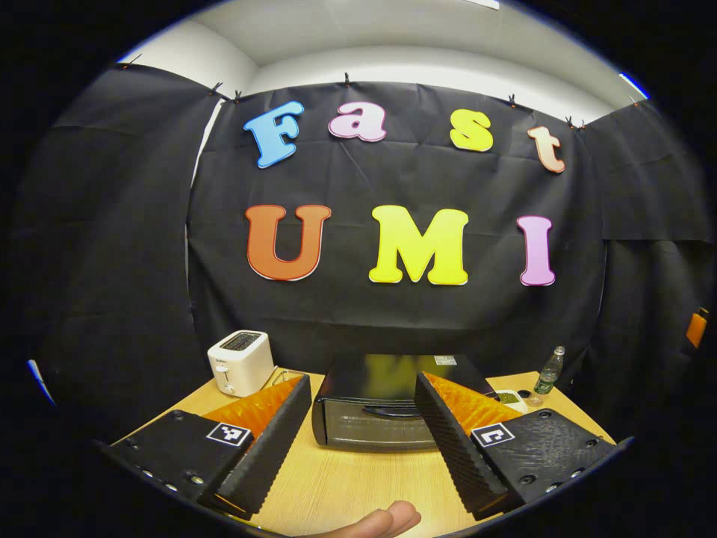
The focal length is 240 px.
Input: Is the shut black electric oven seen at (379, 407) nearer the camera than the white toaster seen at (238, 363), or is it the reverse? Use a full sentence.
Output: Between the white toaster seen at (238, 363) and the shut black electric oven seen at (379, 407), the nearer to the camera turns out to be the shut black electric oven.
Input: Compared with point (323, 252), is point (292, 384) farther from the camera?
Output: no
Input: If I'm looking through this camera, how far away is point (218, 415)? Use a full sentence.
Output: From the viewpoint of this photo, point (218, 415) is 0.074 m away.
Input: distance from camera to point (535, 155)? Use a full sentence.
Output: The distance between the lens and point (535, 155) is 0.637 m.
Input: Point (240, 245) is how far from the camera? Use a full sentence.
Output: In camera coordinates, point (240, 245) has a depth of 0.781 m.
